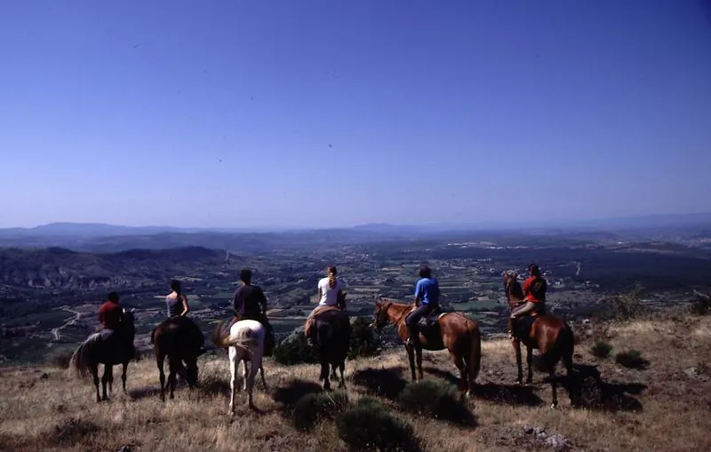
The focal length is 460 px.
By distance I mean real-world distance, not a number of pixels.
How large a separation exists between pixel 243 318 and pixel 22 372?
513 inches

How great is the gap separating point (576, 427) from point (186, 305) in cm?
777

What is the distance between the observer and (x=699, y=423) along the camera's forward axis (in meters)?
7.81

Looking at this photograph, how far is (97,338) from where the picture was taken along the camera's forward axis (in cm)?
981

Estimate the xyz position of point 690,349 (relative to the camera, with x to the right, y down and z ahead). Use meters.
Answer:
(8.88, 3.28, 12.21)

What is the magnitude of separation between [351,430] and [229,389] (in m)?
4.14

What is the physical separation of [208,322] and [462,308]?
946 inches

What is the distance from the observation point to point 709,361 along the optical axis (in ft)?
36.7

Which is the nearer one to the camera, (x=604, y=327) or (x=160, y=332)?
(x=160, y=332)

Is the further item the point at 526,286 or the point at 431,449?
the point at 526,286

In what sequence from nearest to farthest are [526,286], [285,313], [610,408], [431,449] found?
[431,449] < [610,408] < [526,286] < [285,313]

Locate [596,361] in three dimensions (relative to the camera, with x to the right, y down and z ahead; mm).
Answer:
(6389, 3601, 12180)

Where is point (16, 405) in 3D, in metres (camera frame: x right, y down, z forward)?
(-7.29, 3.86, 9.89)

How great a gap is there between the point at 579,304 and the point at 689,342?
32.8 m

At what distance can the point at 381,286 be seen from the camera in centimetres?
6850

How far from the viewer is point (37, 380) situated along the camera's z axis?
45.4 feet

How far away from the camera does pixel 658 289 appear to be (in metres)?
50.2

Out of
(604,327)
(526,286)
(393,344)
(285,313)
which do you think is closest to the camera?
(526,286)

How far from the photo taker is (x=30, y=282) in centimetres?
7775

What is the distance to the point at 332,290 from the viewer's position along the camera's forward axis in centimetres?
1031

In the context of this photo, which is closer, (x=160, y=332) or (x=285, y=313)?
(x=160, y=332)

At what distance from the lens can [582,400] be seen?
29.5 feet

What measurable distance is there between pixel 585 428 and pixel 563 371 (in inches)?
145
